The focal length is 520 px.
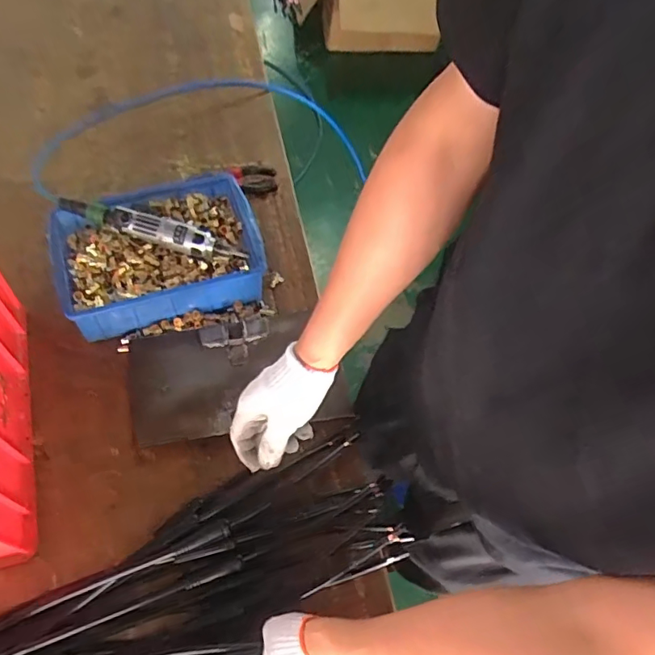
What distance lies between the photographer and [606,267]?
0.280 meters

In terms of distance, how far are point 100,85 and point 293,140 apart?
2.657ft

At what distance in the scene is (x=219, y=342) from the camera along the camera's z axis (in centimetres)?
76.0

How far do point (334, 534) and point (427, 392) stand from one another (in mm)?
259

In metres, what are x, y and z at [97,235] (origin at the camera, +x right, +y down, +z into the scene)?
(-0.353, -0.137, 0.783)

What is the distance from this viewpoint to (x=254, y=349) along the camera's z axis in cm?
76.2

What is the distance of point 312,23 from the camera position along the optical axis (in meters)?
2.297

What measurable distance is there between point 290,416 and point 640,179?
0.387m

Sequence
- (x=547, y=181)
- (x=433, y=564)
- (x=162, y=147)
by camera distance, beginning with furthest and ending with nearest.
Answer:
(x=162, y=147), (x=433, y=564), (x=547, y=181)

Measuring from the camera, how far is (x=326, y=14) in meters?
2.328

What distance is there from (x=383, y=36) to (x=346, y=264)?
2052 mm

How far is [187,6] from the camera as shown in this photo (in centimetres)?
127.2

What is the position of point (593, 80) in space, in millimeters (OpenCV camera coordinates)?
(116, -108, 269)

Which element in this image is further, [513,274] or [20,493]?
[20,493]

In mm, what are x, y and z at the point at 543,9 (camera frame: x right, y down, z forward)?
(99, -148, 286)

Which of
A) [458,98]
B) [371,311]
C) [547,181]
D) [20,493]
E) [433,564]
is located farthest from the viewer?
[433,564]

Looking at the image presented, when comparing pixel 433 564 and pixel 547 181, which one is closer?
pixel 547 181

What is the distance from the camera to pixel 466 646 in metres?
0.351

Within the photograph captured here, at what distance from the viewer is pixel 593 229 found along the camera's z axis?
0.282 m

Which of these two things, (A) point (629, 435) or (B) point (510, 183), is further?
(B) point (510, 183)

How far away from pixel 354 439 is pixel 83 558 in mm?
383

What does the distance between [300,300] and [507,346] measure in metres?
0.498

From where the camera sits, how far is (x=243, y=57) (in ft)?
3.648
